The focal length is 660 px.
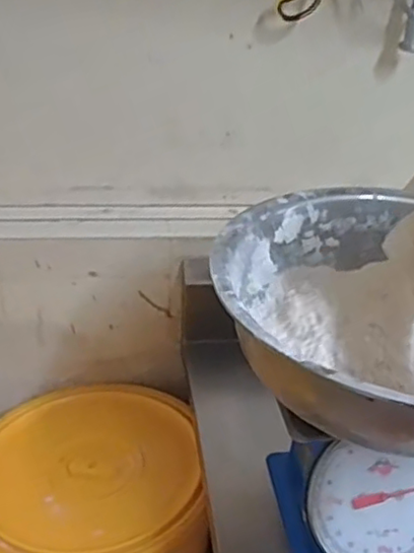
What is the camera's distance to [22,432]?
1.185 m

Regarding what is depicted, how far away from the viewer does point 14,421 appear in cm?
121.3

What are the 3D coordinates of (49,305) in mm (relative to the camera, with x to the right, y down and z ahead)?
(-280, 60, 1220)

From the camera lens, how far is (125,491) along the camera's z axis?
107.6 cm

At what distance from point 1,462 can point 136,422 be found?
241mm

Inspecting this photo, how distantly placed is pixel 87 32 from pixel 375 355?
69.7 centimetres

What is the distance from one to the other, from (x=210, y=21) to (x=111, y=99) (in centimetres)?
19.6

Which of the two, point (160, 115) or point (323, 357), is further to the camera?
point (160, 115)

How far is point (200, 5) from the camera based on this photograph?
1080mm

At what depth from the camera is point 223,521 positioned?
0.866 m

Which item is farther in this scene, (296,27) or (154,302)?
(154,302)

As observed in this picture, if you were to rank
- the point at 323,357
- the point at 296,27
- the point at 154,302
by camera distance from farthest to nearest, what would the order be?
1. the point at 154,302
2. the point at 296,27
3. the point at 323,357

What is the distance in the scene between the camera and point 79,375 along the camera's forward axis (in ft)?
4.270

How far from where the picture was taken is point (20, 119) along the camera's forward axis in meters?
1.116

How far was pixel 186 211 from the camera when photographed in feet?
3.975

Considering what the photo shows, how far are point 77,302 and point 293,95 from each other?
516mm

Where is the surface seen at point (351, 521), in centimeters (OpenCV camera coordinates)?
(18.1, 30.7, 78.0)

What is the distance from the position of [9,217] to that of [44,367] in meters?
0.294

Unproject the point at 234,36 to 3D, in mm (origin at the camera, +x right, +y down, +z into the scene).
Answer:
(47, -361, 1102)

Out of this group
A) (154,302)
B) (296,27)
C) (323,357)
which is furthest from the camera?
(154,302)

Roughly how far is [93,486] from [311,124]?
71.6cm

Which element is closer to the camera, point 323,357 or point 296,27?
point 323,357

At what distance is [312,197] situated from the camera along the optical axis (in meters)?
0.870
